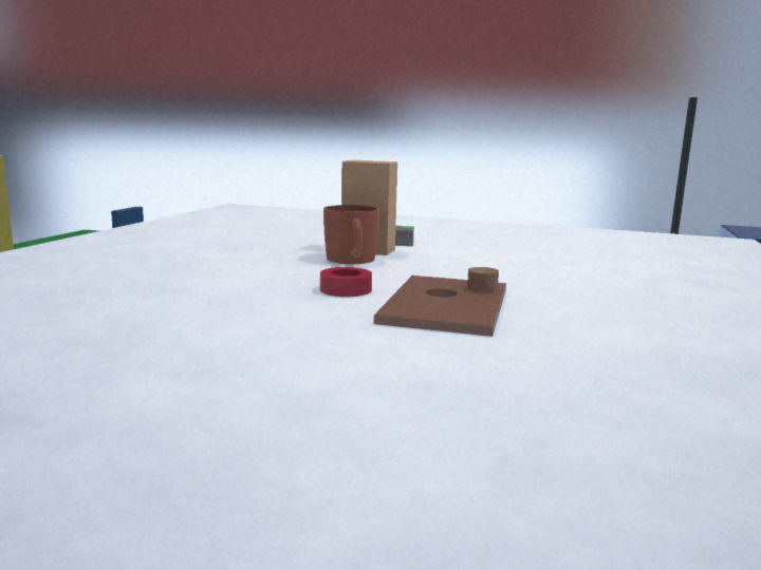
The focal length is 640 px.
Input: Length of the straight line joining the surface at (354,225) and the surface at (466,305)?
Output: 0.214 metres
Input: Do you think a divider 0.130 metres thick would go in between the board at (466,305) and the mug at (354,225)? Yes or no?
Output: no
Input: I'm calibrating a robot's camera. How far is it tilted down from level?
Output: 14°
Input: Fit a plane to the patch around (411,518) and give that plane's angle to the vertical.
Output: 90°
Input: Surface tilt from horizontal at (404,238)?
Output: 90°
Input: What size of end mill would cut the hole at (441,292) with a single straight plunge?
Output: 0.032 metres
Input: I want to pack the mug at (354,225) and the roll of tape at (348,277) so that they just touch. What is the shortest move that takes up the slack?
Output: 0.064 metres
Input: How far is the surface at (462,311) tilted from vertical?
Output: 90°
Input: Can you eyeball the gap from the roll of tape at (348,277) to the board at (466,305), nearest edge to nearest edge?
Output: 0.031 metres
